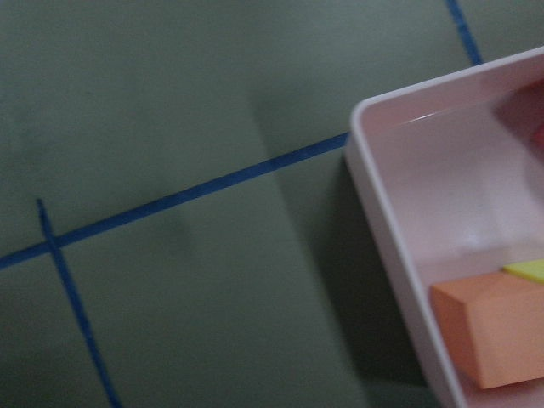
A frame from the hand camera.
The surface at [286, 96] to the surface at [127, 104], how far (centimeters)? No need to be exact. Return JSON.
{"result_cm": 14}
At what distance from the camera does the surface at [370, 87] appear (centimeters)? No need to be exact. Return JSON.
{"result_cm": 34}
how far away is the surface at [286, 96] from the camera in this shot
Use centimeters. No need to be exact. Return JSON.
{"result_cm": 34}
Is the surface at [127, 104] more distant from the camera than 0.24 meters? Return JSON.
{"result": true}
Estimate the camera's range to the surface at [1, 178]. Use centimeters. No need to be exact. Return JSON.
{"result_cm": 34}
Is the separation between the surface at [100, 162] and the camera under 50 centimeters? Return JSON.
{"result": true}
